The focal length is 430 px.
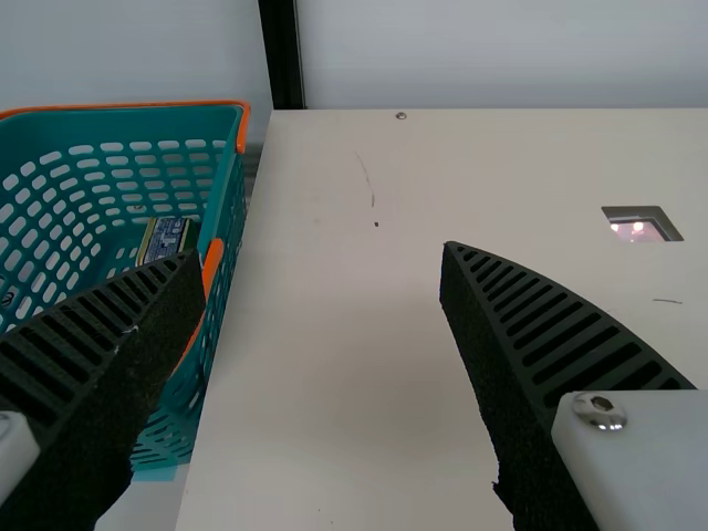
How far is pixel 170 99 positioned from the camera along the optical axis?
59.8 cm

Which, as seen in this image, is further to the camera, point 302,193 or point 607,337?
point 302,193

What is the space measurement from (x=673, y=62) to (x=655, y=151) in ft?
0.523

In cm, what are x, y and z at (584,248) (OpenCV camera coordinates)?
(21.5, -1.0, 40.0)

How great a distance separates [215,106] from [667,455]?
49.4cm

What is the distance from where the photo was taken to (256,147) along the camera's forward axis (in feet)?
2.028

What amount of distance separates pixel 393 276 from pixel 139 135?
13.52 inches

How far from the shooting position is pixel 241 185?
0.421 m

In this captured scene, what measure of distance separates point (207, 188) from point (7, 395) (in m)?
0.497

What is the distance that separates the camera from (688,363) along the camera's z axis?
1.055ft

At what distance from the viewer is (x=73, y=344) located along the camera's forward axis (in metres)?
0.089

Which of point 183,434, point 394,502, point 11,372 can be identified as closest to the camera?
point 11,372

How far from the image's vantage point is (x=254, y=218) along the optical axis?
1.399 feet

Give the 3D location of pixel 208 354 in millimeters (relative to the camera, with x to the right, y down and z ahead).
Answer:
(-110, 72, 325)

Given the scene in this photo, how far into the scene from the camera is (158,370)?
10.6cm

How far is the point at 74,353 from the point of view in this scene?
0.085 meters

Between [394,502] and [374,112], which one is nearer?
[394,502]

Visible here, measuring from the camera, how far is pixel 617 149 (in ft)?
1.648

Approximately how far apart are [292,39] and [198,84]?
0.520 ft

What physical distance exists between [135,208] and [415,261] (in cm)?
39.8

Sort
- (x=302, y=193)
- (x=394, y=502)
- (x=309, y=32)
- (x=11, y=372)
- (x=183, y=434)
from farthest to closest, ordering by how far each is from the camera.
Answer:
(x=309, y=32) → (x=302, y=193) → (x=183, y=434) → (x=394, y=502) → (x=11, y=372)

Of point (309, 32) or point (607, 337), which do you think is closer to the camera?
point (607, 337)

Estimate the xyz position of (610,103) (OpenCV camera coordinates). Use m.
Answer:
(0.360, -0.218, 0.600)
